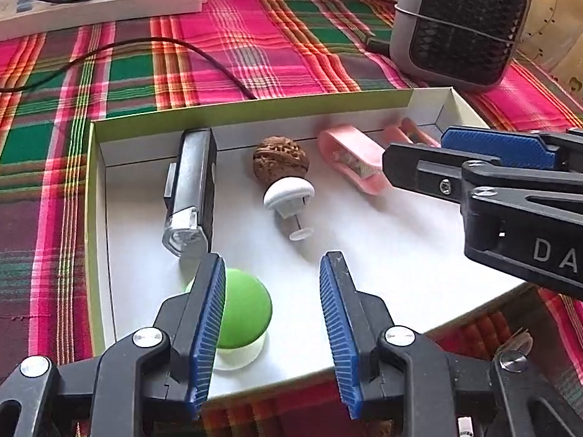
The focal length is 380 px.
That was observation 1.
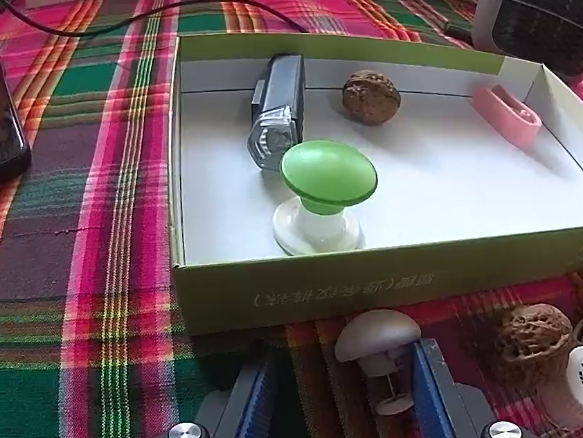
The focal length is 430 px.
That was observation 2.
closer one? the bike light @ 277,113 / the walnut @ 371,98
bike light
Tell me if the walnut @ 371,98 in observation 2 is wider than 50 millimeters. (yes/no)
No.
